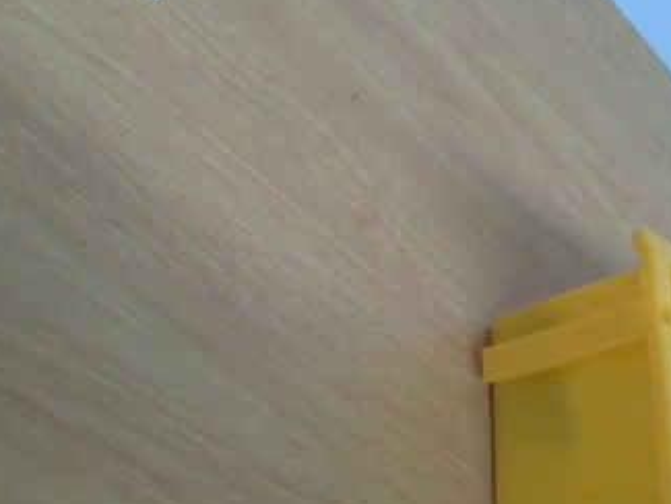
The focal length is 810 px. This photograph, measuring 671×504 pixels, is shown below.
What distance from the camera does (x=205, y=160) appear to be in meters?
0.263

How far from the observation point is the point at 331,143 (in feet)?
1.011

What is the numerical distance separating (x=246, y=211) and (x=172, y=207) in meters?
0.029

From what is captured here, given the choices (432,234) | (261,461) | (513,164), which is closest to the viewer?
(261,461)

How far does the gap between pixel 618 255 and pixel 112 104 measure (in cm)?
28.8

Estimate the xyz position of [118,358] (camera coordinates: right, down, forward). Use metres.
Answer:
(-0.059, 0.029, 0.217)

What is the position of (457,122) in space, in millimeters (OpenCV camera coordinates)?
(55, -58, 371)

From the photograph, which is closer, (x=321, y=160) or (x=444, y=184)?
(x=321, y=160)

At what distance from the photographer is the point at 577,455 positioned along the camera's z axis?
0.272 metres

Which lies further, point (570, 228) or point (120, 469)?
point (570, 228)

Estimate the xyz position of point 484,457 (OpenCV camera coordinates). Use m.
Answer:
(0.055, 0.077, 0.301)

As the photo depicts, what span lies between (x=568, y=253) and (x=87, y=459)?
269mm

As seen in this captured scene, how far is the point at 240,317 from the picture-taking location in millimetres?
249

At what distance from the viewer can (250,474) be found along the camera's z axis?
9.08 inches

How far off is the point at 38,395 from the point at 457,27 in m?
0.285

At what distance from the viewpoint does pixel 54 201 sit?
8.69 inches

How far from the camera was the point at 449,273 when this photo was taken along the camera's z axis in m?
0.328

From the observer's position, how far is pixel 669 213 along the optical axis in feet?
1.621

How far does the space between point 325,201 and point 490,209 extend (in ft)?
0.332

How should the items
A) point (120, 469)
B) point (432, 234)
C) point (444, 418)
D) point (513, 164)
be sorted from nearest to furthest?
point (120, 469)
point (444, 418)
point (432, 234)
point (513, 164)

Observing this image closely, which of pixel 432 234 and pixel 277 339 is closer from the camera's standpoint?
pixel 277 339

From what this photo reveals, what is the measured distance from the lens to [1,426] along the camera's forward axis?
189mm

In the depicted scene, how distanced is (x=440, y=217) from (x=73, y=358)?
0.577 ft
